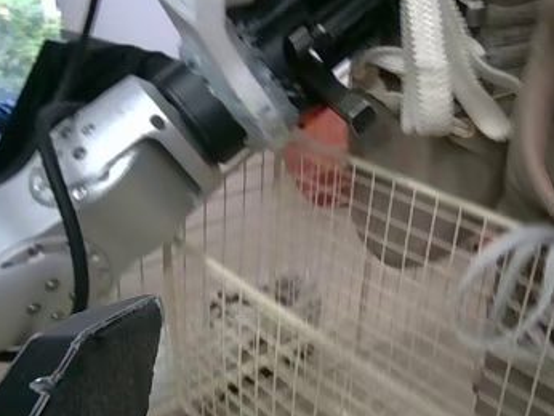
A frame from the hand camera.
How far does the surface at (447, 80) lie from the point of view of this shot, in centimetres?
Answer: 21.8 centimetres
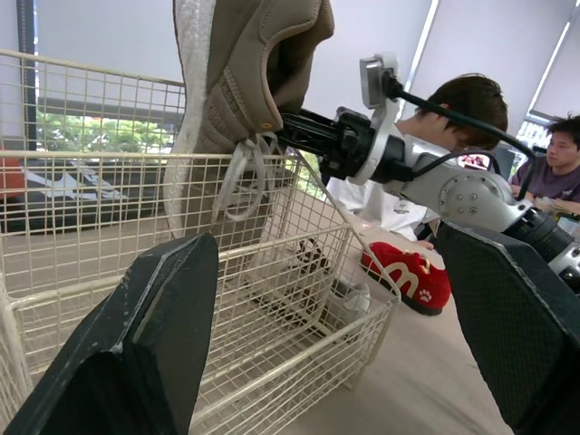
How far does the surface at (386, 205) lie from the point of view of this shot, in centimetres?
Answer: 107.3 centimetres
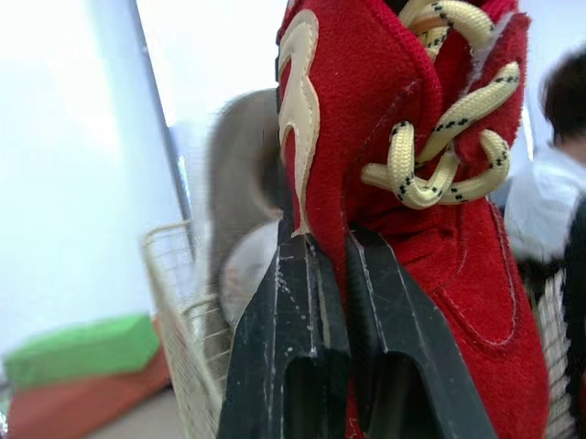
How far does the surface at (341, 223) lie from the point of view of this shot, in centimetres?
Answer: 8.0 centimetres
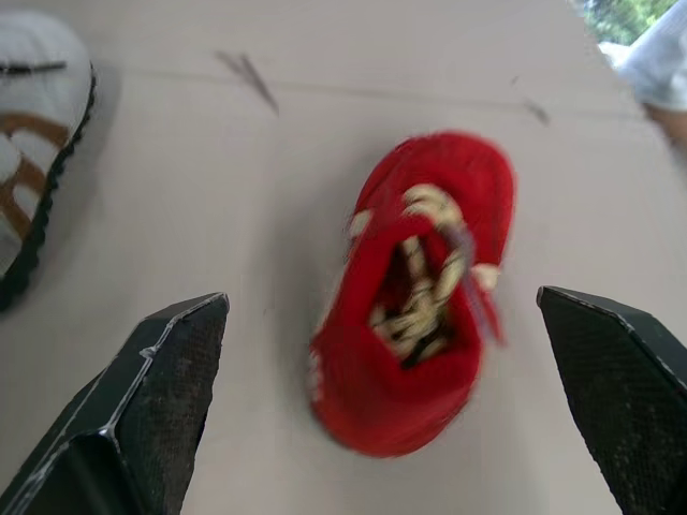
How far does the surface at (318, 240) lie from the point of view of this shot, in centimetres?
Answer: 19.1 centimetres
